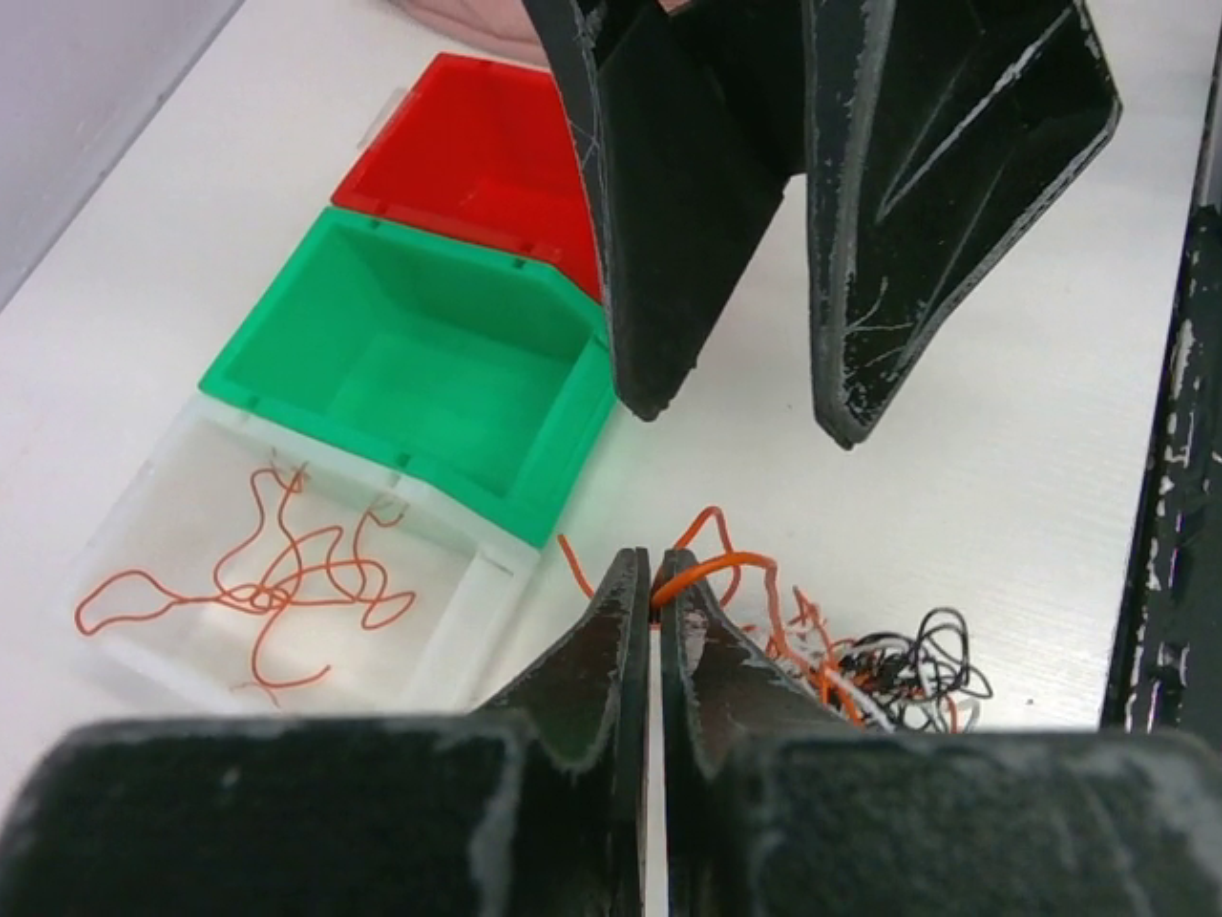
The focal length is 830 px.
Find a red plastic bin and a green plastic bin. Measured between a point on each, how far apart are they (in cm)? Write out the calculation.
Red plastic bin: pixel (466, 172), depth ≈ 51.3 cm
Green plastic bin: pixel (415, 348), depth ≈ 48.4 cm
Offset in the image plane ≈ 11.6 cm
Depth offset = 51.3 − 48.4 = 2.9 cm
Distance = √(offset in the image plane² + depth offset²) = √(11.6² + 2.9²) = 12.0 cm
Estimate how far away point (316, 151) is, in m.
0.573
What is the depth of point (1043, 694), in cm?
35.8
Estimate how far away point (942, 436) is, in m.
0.415
